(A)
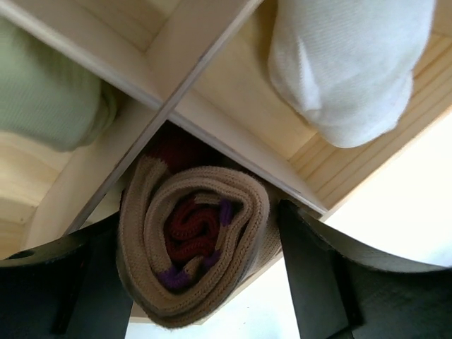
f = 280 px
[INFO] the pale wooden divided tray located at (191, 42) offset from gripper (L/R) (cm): left by 0.5
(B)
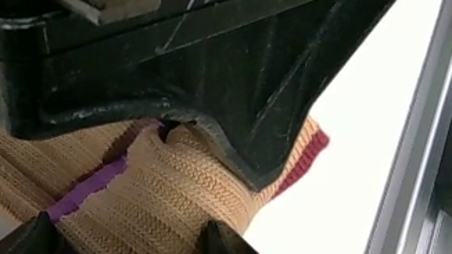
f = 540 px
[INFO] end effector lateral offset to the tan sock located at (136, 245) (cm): right by 0.3
